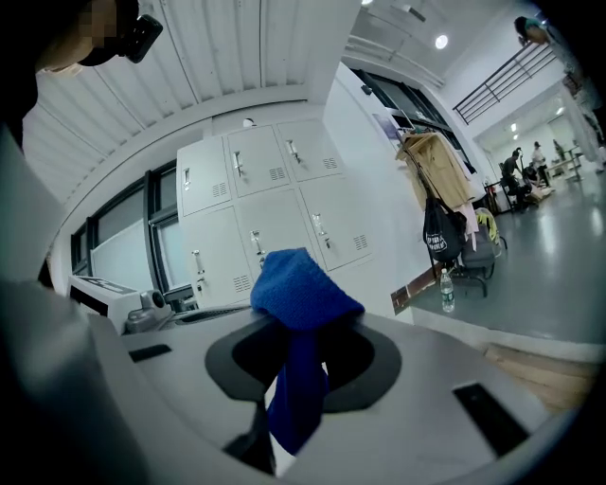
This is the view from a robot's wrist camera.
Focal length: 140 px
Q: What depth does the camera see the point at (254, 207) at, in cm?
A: 62.9 cm.
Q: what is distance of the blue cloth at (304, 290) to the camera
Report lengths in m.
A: 0.082 m.
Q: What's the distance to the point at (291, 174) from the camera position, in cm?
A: 67.9 cm.
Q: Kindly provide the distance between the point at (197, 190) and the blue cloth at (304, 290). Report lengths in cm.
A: 78.6 cm.
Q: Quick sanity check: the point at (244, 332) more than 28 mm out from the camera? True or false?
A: True.
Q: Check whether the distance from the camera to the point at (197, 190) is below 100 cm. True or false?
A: True.
